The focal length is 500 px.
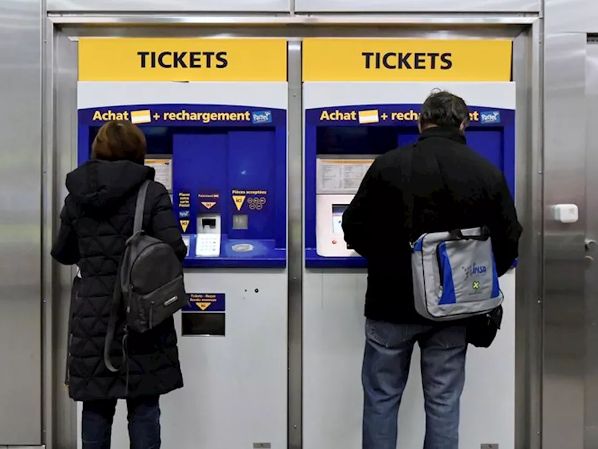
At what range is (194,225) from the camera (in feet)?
7.81

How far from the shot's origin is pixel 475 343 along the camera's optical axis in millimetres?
1926

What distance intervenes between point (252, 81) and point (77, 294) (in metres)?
1.25

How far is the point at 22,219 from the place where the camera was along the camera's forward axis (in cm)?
241

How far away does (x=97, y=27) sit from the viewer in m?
2.52

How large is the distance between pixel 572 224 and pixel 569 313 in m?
0.44

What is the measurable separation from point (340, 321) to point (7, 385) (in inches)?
65.8

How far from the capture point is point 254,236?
7.84ft

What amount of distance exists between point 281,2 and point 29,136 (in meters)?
1.40

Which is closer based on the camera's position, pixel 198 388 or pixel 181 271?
pixel 181 271

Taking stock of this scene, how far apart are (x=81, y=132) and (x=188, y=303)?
3.12ft

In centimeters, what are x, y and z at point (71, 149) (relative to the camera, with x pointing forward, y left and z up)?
(252, 115, 38)

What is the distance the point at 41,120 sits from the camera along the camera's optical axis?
7.96ft

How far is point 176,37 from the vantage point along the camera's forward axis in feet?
8.15

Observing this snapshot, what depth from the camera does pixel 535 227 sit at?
254 centimetres

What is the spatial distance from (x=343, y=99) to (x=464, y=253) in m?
0.98

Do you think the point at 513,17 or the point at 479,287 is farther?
the point at 513,17

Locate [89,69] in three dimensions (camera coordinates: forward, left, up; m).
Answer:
(2.38, 1.01, 0.74)

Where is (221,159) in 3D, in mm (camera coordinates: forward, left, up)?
(2402, 371, 312)

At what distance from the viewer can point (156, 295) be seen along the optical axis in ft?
5.67

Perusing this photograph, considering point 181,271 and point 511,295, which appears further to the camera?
point 511,295
